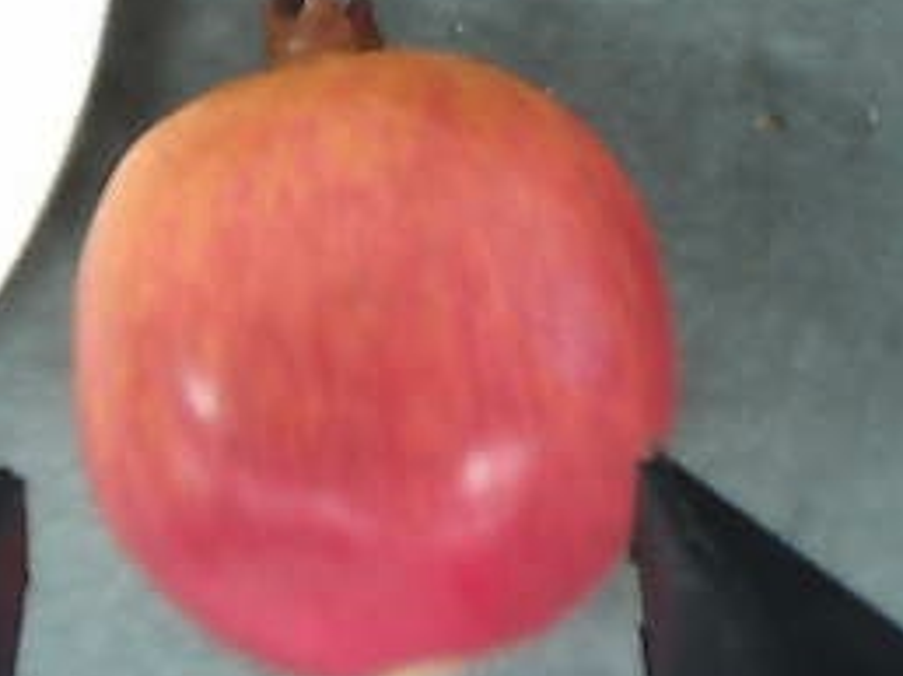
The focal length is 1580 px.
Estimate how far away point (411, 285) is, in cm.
16.8
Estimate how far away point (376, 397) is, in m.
0.166
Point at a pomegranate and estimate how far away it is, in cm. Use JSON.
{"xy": [376, 320], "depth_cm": 16.7}
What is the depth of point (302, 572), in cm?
16.9
